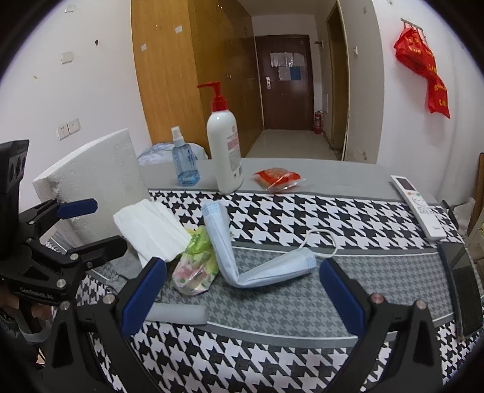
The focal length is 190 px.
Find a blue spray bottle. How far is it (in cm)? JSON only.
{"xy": [184, 160], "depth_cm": 35.8}
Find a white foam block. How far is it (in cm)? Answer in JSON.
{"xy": [97, 181], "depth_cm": 21.3}
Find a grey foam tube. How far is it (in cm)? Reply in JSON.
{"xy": [178, 314], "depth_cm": 15.3}
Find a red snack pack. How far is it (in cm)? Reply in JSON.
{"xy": [278, 178], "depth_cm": 31.5}
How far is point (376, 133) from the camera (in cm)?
95.9
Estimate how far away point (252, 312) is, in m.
0.161
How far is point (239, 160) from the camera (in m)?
0.330
